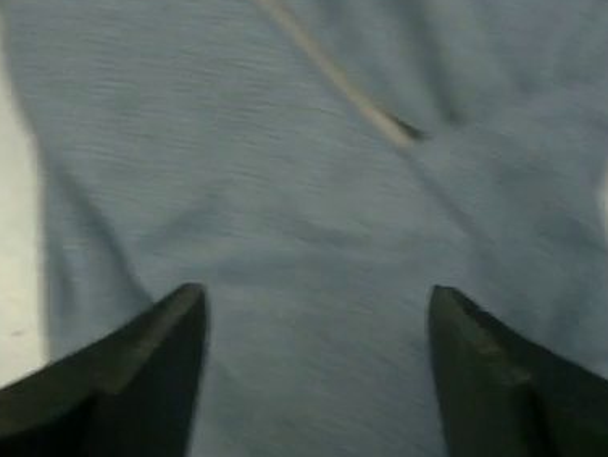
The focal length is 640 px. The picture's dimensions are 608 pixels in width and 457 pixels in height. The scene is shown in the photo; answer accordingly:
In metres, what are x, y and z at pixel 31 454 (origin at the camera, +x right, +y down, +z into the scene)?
(-0.026, 0.022, 0.062)

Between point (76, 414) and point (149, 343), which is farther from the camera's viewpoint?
point (149, 343)

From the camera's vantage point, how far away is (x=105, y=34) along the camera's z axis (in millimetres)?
282

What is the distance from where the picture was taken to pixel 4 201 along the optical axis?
11.23 inches

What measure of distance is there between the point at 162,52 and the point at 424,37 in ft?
0.40

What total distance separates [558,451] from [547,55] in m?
0.28

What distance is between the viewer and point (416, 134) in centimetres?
30.3

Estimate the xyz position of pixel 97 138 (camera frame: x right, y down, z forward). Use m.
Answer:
(-0.089, -0.039, 0.276)

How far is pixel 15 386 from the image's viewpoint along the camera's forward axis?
8.9 cm

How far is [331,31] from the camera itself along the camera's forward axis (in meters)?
0.30

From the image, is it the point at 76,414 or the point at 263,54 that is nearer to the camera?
the point at 76,414

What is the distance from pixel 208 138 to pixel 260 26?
2.30 inches

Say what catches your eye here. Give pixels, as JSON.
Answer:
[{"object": "pillowcase", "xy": [337, 115]}]

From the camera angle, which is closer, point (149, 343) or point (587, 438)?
point (587, 438)

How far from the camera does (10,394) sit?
0.08m

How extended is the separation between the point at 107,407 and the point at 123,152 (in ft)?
0.68

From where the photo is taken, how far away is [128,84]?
28.2 centimetres

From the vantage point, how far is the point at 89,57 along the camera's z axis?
0.918 ft
